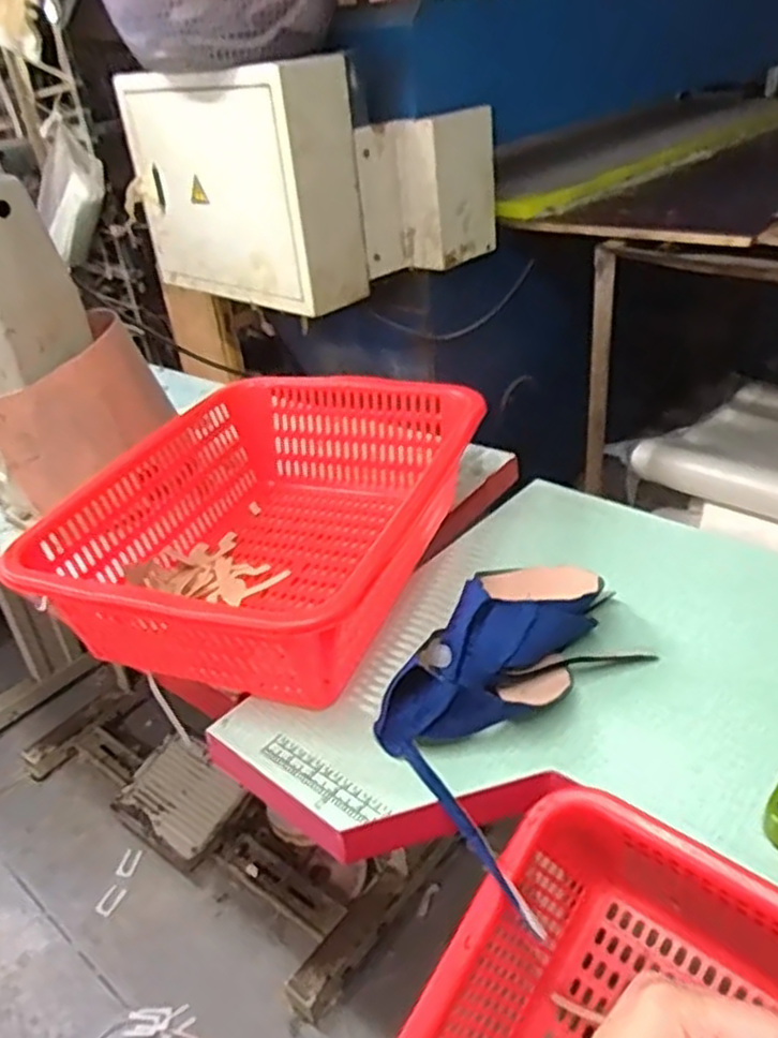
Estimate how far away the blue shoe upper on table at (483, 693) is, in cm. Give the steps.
Edge pixels: (590, 571), (478, 861)
Physical size ≈ 24.9 cm
Size in the image = √((590 - 478)² + (861 - 571)²) = 311 px
Focal length ≈ 780 px
Depth = focal length × physical size / size in the image = 780 × 24.9 / 311 = 62.5 cm
